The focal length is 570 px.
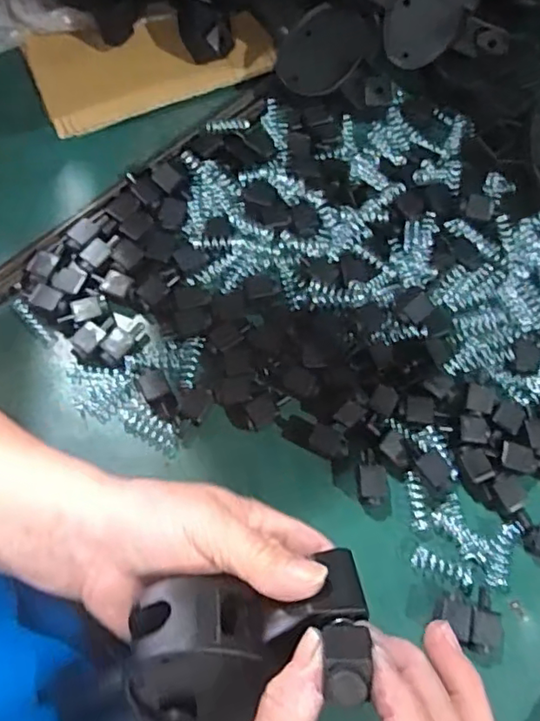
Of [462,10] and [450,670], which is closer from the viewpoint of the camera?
[450,670]

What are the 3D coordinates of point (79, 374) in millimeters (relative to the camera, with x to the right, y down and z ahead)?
(-138, 10, 419)

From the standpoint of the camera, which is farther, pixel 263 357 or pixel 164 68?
pixel 164 68

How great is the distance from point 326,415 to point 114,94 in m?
0.332

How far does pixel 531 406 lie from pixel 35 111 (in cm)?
48.0

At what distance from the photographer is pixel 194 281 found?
43.9 cm

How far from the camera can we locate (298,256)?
17.64 inches

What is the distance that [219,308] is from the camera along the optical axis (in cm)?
42.7

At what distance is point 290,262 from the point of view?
448 mm

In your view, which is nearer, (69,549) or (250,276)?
(69,549)

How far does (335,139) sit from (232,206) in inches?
4.37

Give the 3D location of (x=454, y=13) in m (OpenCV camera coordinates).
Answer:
(0.152, -0.286, 0.452)

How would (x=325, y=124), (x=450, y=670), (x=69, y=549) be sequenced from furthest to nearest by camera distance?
(x=325, y=124), (x=69, y=549), (x=450, y=670)

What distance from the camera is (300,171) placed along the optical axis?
0.471 meters

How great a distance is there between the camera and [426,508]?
39.4 cm

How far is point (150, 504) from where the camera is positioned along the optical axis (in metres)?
0.260

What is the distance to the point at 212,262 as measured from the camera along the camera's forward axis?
440mm

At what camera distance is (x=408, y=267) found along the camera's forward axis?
43.1cm

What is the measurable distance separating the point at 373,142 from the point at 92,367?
304mm

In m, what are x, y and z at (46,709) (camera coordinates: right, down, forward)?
(-0.111, 0.173, 0.296)

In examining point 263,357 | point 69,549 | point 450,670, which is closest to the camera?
point 450,670

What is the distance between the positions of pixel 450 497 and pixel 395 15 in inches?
15.26

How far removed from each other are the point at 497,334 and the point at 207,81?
333mm
